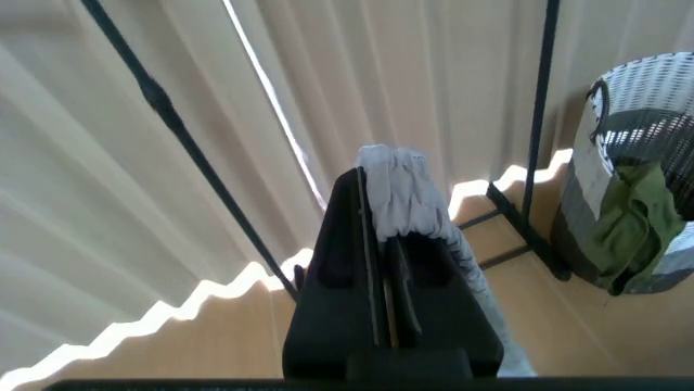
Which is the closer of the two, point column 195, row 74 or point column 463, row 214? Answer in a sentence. Measured from the camera, the closer of point column 195, row 74 and point column 463, row 214 is point column 195, row 74.
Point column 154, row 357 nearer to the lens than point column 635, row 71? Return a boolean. false
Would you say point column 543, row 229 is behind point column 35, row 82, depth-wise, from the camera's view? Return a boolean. true
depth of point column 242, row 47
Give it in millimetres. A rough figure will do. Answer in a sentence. The scene depth at point column 242, row 47 is 723 mm.
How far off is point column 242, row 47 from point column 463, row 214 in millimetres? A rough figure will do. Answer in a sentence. The segment joining point column 463, row 214 and point column 242, row 47 has a length of 884 mm.
